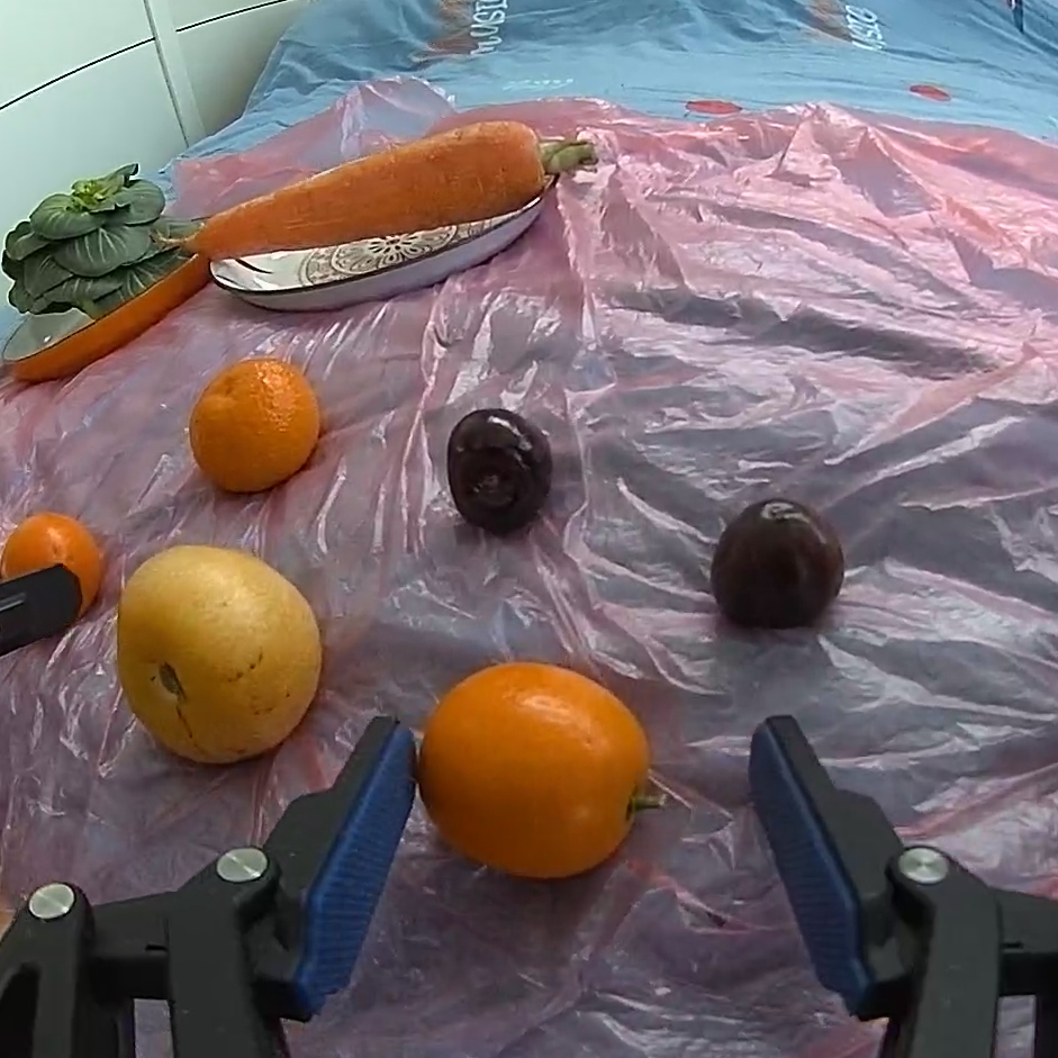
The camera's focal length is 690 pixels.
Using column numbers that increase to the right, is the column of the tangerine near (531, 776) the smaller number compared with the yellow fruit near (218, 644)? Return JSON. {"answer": "no"}
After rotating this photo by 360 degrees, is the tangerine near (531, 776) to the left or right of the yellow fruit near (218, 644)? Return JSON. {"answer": "right"}
